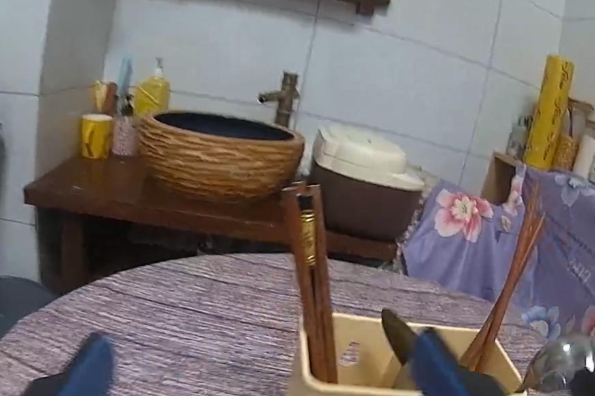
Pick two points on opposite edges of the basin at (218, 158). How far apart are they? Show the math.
Physical span ≈ 33.9 cm
Opposite edges: (141, 145), (295, 170)
Span in pixels = √((295 − 141)² + (170 − 145)²) = 156 px
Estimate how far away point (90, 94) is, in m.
1.066
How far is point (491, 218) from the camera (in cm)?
83.1
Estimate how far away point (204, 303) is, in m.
0.512
